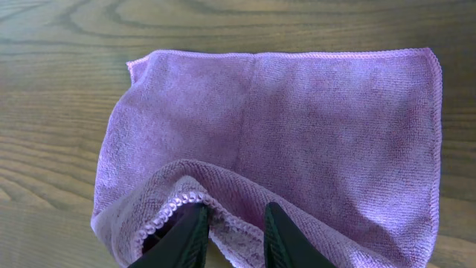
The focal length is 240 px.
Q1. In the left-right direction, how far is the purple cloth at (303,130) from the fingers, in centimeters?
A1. Laterally, the purple cloth at (303,130) lies away from the gripper tips by 5.5 centimeters right.

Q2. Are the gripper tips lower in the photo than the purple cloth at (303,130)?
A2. Yes.

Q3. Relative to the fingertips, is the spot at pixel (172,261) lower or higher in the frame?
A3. The spot at pixel (172,261) is lower in the frame.

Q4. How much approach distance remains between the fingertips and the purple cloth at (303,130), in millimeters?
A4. Only counting the approach direction, the purple cloth at (303,130) is forward of the fingertip plane by 110 millimeters.

